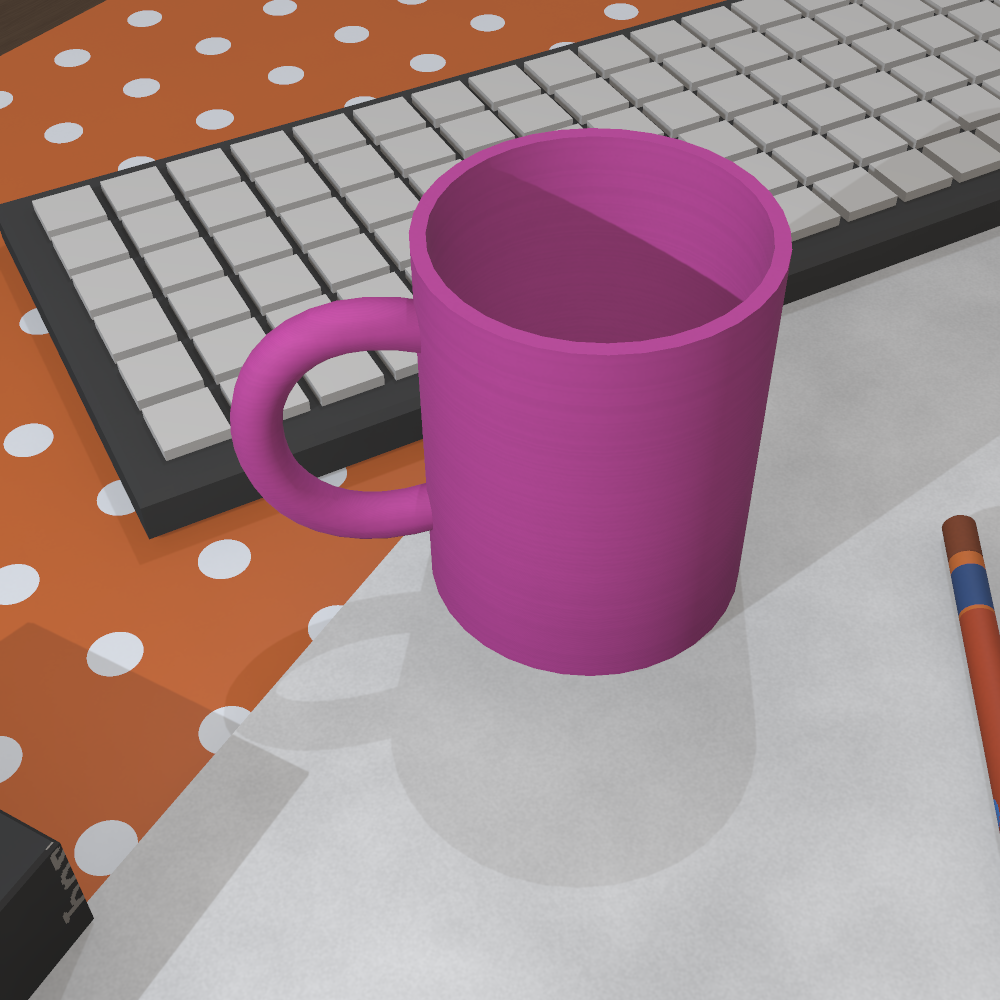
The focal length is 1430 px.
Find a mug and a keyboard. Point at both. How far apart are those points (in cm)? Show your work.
Mug: at (553, 437), depth ≈ 24.5 cm
Keyboard: at (348, 185), depth ≈ 39.0 cm
Difference in the image plane ≈ 9.1 cm
Depth difference = 39.0 - 24.5 = 14.5 cm
Total distance = √(difference in the image plane² + depth difference²) = √(9.1² + 14.5²) = 17.1 cm
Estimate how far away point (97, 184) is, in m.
0.397
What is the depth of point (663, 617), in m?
0.284
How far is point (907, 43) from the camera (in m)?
0.440
